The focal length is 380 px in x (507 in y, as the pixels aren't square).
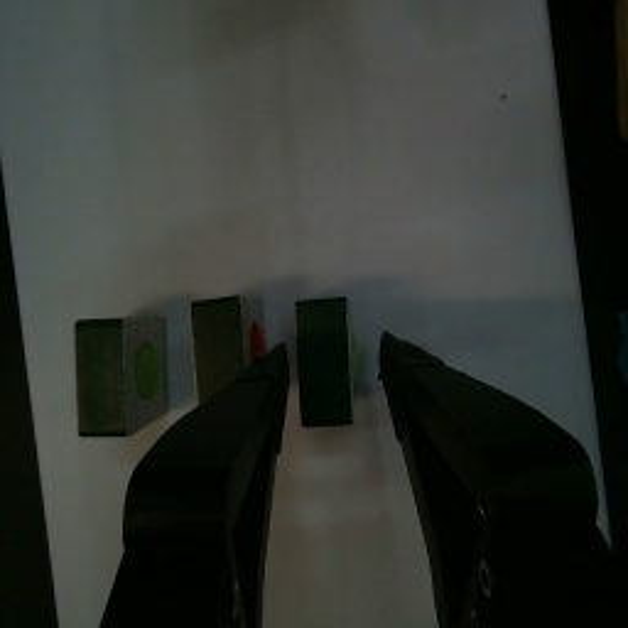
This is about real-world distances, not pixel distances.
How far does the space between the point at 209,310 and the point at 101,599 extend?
0.137 metres

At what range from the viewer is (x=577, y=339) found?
170mm

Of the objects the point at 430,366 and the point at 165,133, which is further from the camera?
the point at 165,133

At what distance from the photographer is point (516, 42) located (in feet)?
0.567

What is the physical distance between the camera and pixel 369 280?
18.1 centimetres

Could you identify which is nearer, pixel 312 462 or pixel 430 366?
pixel 430 366

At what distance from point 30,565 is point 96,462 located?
0.185 ft

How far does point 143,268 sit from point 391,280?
12.3 cm

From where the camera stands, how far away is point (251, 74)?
0.187 meters

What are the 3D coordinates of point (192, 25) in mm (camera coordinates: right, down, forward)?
(-62, -108, 191)

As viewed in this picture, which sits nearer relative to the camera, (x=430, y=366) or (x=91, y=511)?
(x=430, y=366)

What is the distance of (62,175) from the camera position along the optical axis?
198 mm

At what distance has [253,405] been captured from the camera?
98 mm

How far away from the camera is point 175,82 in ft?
0.628

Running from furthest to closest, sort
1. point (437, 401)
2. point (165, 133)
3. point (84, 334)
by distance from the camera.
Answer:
point (165, 133)
point (84, 334)
point (437, 401)

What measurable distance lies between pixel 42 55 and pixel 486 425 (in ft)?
0.809

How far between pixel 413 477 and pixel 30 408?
199 mm

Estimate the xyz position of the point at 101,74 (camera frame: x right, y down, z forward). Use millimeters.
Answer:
(-111, -93, 196)

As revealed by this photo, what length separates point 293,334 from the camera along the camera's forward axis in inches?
7.25

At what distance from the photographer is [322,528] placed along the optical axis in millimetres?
183

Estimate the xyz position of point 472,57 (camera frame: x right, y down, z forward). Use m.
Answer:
(0.072, -0.089, 0.175)

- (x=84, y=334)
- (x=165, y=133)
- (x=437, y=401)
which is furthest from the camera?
(x=165, y=133)

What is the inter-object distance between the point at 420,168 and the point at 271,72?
80 millimetres
